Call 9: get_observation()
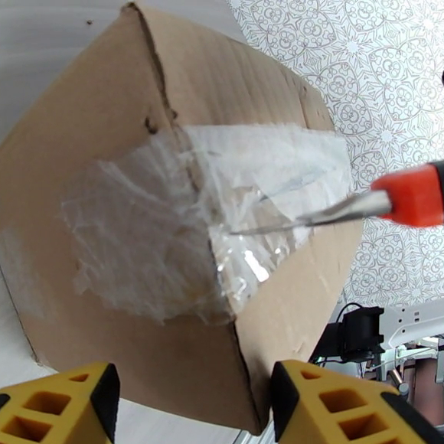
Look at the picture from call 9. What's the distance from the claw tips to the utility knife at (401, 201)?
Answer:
about 76 millimetres
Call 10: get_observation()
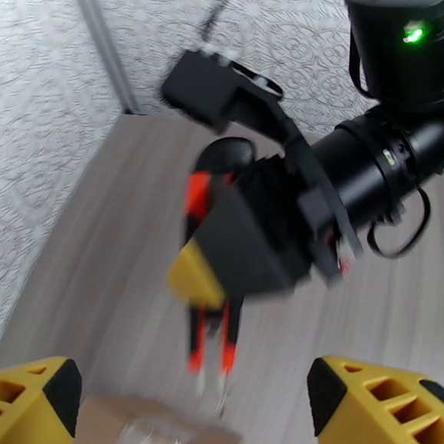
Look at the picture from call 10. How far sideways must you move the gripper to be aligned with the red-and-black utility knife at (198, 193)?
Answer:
5 millimetres to the right
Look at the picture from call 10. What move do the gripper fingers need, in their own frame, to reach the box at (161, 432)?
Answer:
22 millimetres to the left, then 158 millimetres down, then 53 millimetres forward
